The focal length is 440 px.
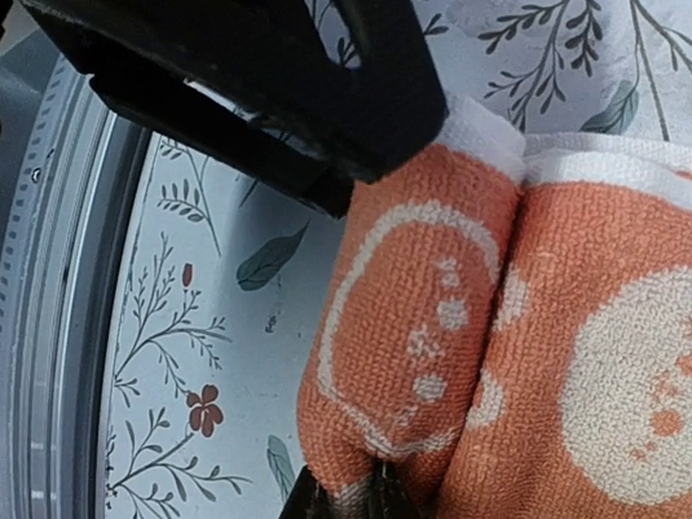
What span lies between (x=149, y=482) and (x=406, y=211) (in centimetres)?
15.3

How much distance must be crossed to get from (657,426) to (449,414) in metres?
0.044

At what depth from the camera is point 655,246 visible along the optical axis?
0.236ft

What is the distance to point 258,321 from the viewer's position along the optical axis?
0.137 meters

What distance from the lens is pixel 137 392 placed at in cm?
16.0

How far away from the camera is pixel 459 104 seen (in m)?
0.077

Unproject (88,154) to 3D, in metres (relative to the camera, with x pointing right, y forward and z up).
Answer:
(-0.139, 0.206, 0.056)

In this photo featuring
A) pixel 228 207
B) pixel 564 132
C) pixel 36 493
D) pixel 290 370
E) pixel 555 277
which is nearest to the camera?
pixel 555 277

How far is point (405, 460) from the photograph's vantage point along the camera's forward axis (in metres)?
0.081

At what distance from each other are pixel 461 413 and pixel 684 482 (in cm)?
5.1

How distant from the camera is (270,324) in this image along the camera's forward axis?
0.441 ft

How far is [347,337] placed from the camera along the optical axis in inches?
3.27

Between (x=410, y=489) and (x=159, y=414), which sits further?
(x=159, y=414)

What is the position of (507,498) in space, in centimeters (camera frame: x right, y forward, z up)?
(3.4, 7.8, -5.0)

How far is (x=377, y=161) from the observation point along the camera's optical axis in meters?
0.061

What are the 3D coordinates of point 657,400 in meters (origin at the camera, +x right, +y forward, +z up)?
(0.062, 0.070, -0.028)

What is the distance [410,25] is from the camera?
6.0 centimetres

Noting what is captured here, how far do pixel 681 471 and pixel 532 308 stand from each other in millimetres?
49

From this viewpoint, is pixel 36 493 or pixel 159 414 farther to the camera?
pixel 36 493

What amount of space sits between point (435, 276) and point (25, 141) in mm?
326

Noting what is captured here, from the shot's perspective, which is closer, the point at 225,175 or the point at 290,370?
the point at 290,370

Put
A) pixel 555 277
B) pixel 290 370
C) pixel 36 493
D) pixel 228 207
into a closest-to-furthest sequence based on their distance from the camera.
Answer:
pixel 555 277 < pixel 290 370 < pixel 228 207 < pixel 36 493

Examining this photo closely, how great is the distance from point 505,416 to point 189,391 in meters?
0.112
